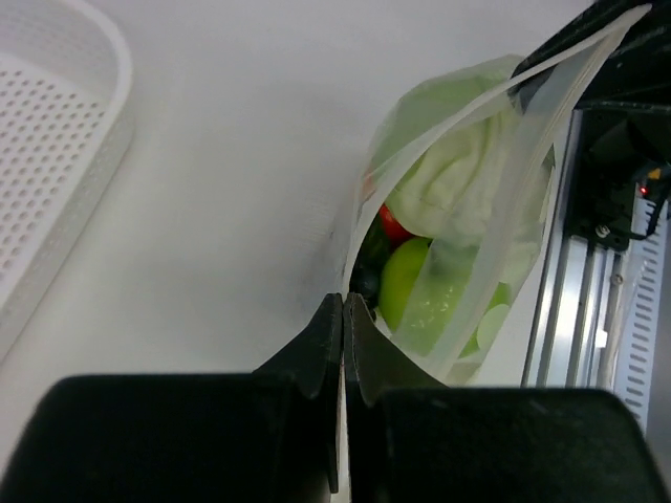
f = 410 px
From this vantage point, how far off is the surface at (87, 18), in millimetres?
Approx. 314 millimetres.
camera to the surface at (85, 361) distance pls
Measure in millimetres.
Approx. 333 millimetres.
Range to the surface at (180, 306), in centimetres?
Approx. 35.4 centimetres.
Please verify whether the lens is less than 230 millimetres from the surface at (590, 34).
Yes.
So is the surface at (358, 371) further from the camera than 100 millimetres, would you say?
No.
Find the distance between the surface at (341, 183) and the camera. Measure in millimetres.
Approx. 404 millimetres.
